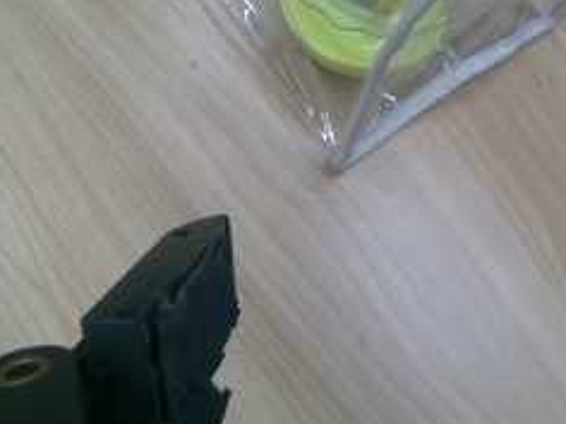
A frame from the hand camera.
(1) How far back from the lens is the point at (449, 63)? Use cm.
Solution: ~30.2 centimeters
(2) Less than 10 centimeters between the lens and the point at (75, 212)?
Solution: no
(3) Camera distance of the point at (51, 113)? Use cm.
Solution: ~26.3 centimeters
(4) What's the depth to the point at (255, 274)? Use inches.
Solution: ~10.2 inches
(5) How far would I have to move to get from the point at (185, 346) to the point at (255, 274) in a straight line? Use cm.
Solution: ~18.3 centimeters
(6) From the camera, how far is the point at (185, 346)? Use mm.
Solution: ~77 millimeters
